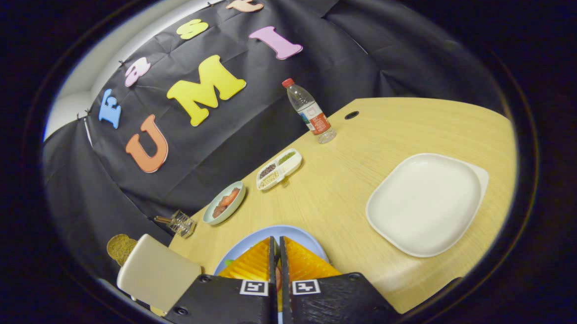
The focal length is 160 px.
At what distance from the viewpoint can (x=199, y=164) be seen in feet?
2.393

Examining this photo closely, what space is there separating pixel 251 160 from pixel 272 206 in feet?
1.558

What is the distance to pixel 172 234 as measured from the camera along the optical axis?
738 mm

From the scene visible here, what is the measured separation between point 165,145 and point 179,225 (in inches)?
19.44

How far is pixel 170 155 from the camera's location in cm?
68.0

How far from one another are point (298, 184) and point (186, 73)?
858 millimetres

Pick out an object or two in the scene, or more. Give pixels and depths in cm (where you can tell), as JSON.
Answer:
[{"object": "white tray", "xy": [423, 203]}, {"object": "counter", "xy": [346, 184], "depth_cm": 26.7}, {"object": "small glass", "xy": [180, 224]}, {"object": "divided dish", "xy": [279, 169], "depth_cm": 47.9}, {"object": "water bottle", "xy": [309, 110]}, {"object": "toaster", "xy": [158, 273]}]

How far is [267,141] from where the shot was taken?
2.537 ft

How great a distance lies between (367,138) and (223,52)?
840 millimetres

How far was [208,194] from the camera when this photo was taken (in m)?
0.775

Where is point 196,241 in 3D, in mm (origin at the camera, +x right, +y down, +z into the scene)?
(-304, 302, 403)

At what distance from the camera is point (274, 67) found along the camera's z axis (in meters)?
0.671

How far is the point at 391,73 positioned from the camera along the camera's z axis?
626 millimetres

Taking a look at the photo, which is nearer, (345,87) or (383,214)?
(383,214)

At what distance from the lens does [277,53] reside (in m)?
0.645

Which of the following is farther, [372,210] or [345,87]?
[345,87]

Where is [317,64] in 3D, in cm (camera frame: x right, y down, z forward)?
(16.5, -61.0, 69.7)

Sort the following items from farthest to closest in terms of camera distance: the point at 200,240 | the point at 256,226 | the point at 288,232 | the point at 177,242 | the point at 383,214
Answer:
the point at 177,242 > the point at 200,240 > the point at 256,226 > the point at 288,232 > the point at 383,214
